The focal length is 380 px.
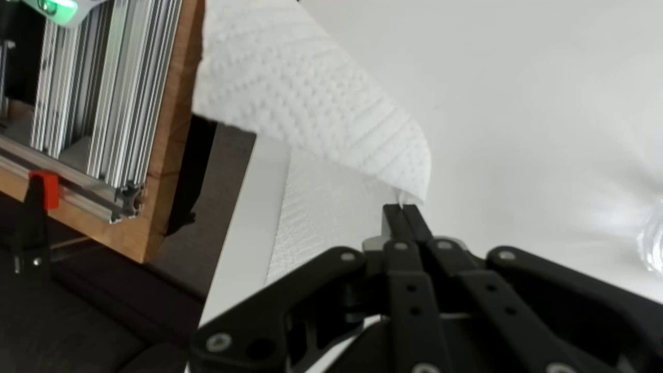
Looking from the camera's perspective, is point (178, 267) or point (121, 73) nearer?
point (121, 73)

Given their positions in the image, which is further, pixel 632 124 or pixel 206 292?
pixel 206 292

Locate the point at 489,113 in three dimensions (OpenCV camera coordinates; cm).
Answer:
(10.1, -4.8, 24.4)

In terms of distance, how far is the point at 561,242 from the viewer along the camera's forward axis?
24.5 cm

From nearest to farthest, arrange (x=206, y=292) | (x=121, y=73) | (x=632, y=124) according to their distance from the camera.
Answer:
(x=632, y=124) < (x=121, y=73) < (x=206, y=292)

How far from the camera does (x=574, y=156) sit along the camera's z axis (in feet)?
0.772

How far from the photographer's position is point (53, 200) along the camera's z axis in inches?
14.65

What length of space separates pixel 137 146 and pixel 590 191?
371mm

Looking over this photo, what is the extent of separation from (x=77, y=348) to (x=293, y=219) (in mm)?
904

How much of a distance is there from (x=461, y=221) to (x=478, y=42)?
117 mm

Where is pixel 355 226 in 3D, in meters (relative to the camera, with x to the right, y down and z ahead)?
(0.017, 0.028, 0.283)

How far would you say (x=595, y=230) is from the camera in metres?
0.239

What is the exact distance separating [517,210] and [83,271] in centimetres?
127.4

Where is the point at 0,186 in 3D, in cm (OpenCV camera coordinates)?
(-34.7, -0.2, 39.7)

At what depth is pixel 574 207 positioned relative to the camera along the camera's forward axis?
240mm

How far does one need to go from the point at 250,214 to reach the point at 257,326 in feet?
0.732

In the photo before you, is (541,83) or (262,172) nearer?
(541,83)

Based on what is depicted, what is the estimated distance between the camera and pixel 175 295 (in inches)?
45.68

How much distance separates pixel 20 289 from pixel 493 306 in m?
1.296

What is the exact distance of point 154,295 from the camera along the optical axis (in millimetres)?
1136

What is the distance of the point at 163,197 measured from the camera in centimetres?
40.3

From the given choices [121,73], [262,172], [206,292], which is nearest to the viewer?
[262,172]

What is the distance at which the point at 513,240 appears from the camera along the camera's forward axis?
253mm
